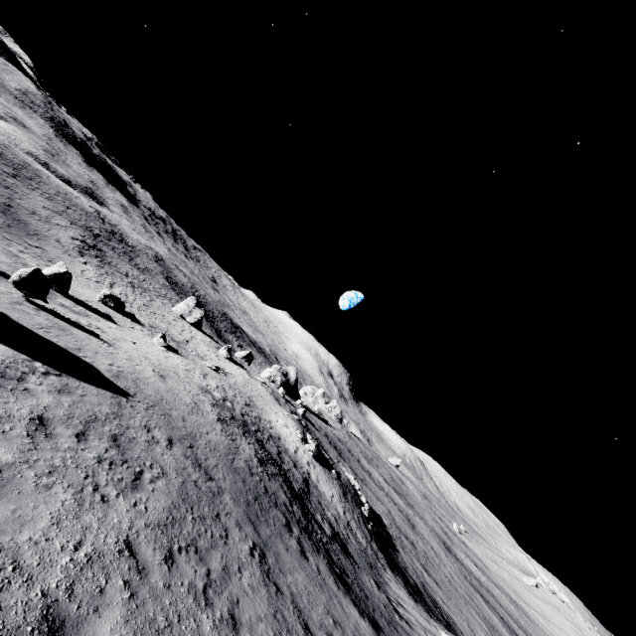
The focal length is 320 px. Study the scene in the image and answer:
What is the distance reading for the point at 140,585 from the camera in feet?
20.0

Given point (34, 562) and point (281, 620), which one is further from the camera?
point (281, 620)

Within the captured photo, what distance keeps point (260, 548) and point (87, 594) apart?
685 centimetres

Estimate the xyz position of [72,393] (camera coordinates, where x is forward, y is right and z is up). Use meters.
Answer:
(10.39, -8.04, -2.45)

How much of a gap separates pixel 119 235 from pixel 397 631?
8953 cm

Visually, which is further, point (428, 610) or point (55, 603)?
point (428, 610)

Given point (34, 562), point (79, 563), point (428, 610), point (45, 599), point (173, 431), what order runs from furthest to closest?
1. point (428, 610)
2. point (173, 431)
3. point (79, 563)
4. point (34, 562)
5. point (45, 599)

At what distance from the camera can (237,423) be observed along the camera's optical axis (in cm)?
2284

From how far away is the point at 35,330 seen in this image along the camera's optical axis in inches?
505

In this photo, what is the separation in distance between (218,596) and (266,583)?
8.08 feet

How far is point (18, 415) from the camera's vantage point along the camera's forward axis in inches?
305

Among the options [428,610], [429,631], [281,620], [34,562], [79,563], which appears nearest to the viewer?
[34,562]

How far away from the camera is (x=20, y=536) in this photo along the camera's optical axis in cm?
531

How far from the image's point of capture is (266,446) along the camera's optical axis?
953 inches

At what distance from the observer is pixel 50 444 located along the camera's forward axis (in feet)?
25.1

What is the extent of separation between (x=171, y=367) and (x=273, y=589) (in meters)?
17.8

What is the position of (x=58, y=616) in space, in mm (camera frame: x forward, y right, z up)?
(4680, -3824, -4395)

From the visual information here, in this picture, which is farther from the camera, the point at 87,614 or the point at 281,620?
the point at 281,620

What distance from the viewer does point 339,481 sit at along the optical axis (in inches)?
1377

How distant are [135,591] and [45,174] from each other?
282 ft

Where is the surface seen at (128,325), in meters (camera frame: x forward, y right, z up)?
(31.91, -18.99, -0.75)

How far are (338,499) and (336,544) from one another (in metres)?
11.8

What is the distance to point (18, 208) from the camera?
41.8 metres
